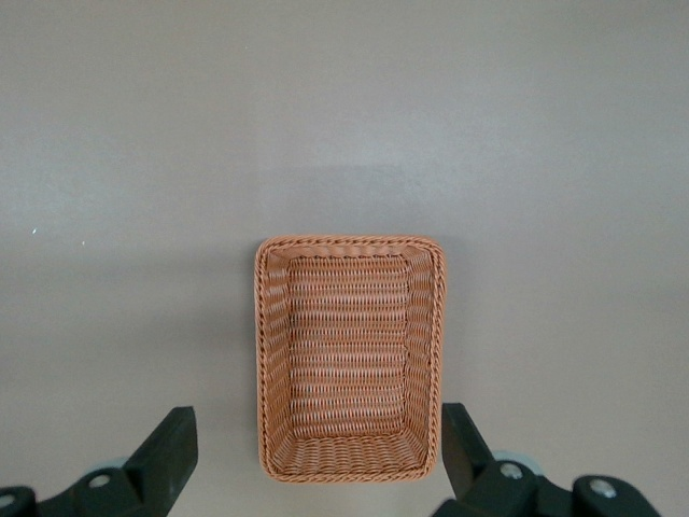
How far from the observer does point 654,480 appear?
2.100ft

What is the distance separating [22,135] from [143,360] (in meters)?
0.346

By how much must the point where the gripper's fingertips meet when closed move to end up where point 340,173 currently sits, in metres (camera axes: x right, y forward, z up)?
(0.002, 0.406, 0.178)

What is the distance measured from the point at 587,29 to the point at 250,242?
536 millimetres

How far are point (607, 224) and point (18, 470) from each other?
3.036ft

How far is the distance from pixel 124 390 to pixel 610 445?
73.5cm

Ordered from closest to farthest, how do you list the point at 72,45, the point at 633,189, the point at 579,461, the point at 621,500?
the point at 621,500 → the point at 72,45 → the point at 633,189 → the point at 579,461

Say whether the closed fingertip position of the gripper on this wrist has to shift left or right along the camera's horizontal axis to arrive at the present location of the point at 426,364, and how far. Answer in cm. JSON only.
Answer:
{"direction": "right", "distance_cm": 11.8}

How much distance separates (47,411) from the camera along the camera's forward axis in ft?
1.973

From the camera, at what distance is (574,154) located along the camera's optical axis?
57.1 centimetres

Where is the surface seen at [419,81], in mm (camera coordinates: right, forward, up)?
(96, 554, 239)

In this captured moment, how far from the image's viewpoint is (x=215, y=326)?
0.594 metres

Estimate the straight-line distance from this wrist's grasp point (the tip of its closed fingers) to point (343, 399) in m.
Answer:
0.467

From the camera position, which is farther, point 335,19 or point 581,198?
point 581,198

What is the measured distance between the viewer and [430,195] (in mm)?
576

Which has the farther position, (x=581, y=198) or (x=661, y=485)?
(x=661, y=485)

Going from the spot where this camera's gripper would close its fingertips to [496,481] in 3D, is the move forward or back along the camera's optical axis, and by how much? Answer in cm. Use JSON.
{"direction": "back", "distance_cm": 6.3}

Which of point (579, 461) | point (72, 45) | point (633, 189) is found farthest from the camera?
point (579, 461)

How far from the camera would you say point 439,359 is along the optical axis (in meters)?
0.550

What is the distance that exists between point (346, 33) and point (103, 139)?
1.159 feet

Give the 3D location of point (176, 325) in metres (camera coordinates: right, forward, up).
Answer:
(-0.244, 0.593, -0.094)

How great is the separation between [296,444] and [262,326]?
7.81 inches

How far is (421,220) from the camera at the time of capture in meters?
0.580

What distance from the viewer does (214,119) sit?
556mm

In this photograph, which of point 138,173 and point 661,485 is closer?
point 138,173

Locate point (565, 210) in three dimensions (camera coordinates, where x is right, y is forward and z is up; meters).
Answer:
(0.307, 0.582, 0.070)

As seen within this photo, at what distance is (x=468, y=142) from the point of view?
0.567 meters
